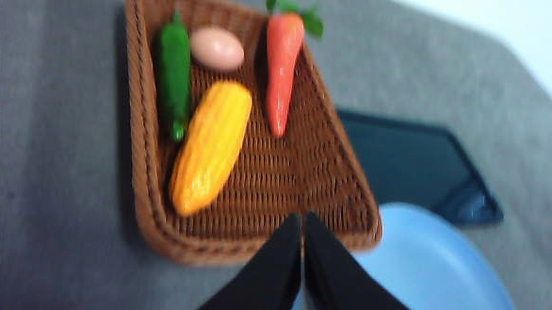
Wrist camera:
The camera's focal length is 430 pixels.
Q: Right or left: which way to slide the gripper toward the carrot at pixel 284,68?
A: Left, as far as I can tell.
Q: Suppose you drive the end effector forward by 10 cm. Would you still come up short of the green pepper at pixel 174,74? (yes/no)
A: yes
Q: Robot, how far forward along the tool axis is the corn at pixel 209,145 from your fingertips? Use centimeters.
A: About 19.8 cm along the axis.
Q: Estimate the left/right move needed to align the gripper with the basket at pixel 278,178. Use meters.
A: 0.024 m to the left or so.
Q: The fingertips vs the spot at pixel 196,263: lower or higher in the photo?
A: In the photo, the fingertips appear higher than the spot at pixel 196,263.
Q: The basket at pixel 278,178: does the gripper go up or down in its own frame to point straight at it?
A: In the gripper's own frame, pointing straight at the basket at pixel 278,178 requires the gripper to move down.
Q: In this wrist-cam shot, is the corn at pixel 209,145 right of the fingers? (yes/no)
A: no
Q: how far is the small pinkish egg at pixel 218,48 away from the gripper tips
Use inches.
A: Close to 13.3 in.
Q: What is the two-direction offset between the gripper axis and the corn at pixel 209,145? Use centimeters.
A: The sideways and vertical offset from the gripper's axis to the corn at pixel 209,145 is 7.3 cm to the left and 6.2 cm down.
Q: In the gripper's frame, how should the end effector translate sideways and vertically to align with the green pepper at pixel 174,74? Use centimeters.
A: Move 11.7 cm to the left and 2.6 cm down.
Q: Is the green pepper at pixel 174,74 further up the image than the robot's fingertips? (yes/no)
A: Yes.
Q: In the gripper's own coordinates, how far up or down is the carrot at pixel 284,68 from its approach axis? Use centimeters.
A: The gripper's vertical error to the carrot at pixel 284,68, expressed in its own frame, is 3.4 cm down.
